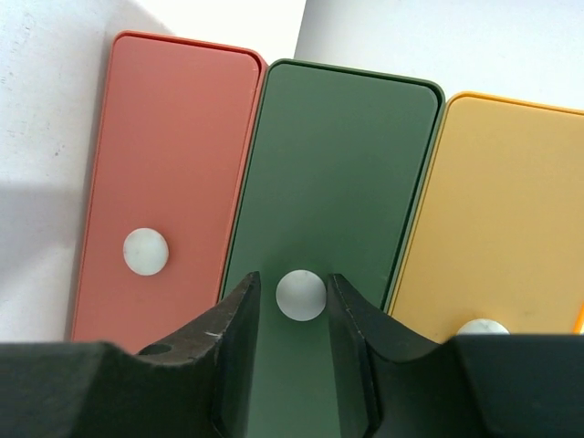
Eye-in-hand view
less depth (the spot at (203, 332) vs the spot at (264, 425)): the spot at (203, 332)
the spot at (368, 341) or the dark green drawer box at (338, 155) farther away: the dark green drawer box at (338, 155)
depth of the spot at (62, 76): 0.14 m
depth to the spot at (296, 272): 0.14 m
